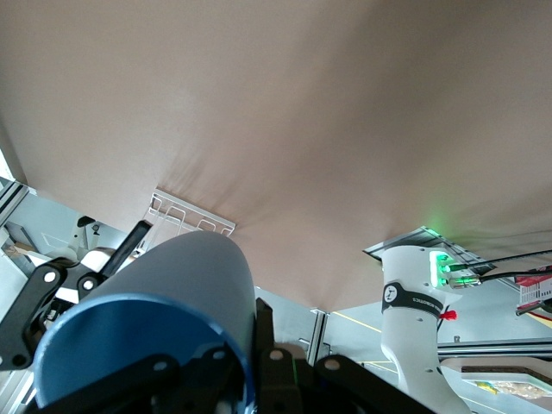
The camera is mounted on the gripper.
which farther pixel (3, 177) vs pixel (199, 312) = pixel (3, 177)
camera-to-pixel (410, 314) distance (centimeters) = 67.1
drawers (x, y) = drawers not visible
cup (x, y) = (165, 319)
